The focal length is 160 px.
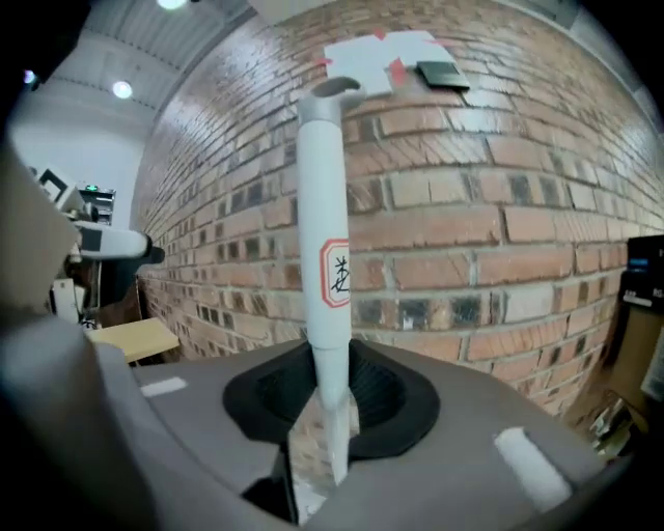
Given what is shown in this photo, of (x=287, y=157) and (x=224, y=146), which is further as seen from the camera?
(x=224, y=146)

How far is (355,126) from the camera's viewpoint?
22.4 centimetres

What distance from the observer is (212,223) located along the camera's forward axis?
0.374 m

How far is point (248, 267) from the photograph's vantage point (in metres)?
0.323

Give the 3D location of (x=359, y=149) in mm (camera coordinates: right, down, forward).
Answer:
(42, -187, 226)

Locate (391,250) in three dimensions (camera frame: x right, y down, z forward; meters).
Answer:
(0.084, -0.018, 0.221)

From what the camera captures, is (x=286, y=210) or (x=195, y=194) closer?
(x=286, y=210)

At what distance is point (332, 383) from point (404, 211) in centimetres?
22.2

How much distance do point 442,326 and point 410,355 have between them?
174mm

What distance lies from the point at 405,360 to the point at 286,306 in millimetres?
255

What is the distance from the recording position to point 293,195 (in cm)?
27.4

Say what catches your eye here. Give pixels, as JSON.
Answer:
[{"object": "white handle", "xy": [324, 239]}]

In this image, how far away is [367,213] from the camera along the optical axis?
0.752ft

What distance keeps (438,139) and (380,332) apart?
319 millimetres

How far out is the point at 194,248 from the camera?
0.419 metres

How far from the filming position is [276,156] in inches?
11.21

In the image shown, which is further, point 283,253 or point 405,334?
point 283,253

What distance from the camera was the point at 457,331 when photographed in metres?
0.189
